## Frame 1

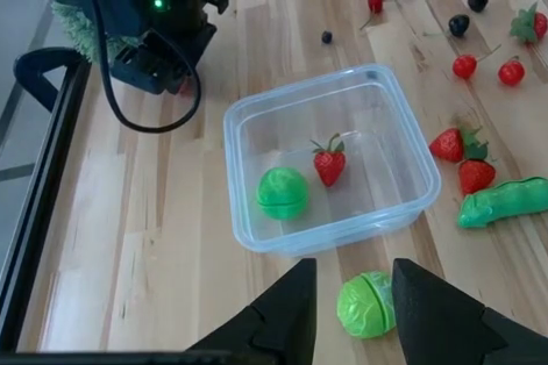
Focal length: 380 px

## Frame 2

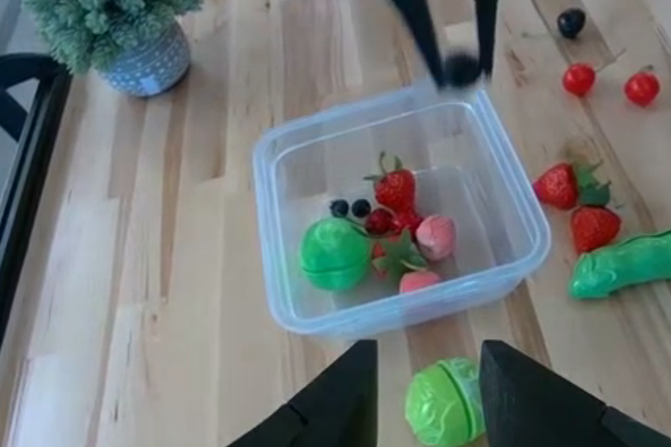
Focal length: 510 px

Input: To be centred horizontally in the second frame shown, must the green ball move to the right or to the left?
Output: Left
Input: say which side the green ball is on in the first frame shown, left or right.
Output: Right
